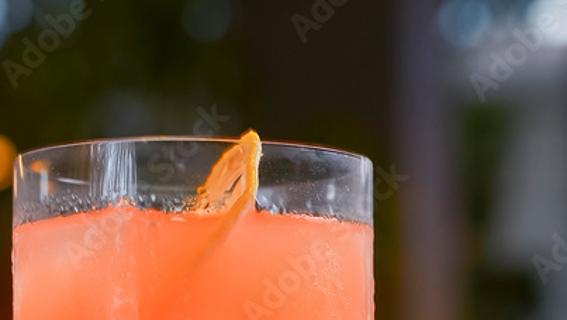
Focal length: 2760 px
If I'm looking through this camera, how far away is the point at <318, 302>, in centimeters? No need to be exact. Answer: 54 cm
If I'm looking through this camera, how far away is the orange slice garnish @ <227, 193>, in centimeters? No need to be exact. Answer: 53 cm
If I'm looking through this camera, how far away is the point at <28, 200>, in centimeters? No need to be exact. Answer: 55 cm
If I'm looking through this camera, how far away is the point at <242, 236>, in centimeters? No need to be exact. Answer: 53 cm
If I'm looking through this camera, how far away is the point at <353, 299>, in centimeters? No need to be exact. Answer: 55 cm
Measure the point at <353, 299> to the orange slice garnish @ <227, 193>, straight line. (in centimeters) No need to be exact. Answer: 4 cm
